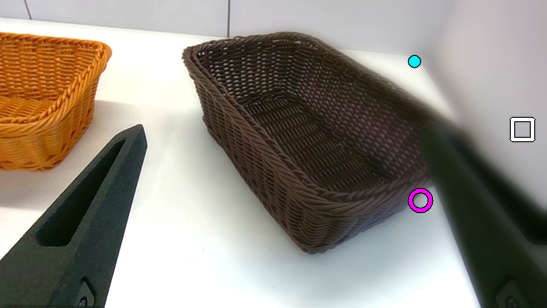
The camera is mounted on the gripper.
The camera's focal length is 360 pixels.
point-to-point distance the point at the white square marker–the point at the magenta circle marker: 172 mm.
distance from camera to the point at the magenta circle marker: 393 mm.
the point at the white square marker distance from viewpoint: 447 mm.
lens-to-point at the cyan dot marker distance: 672 mm.
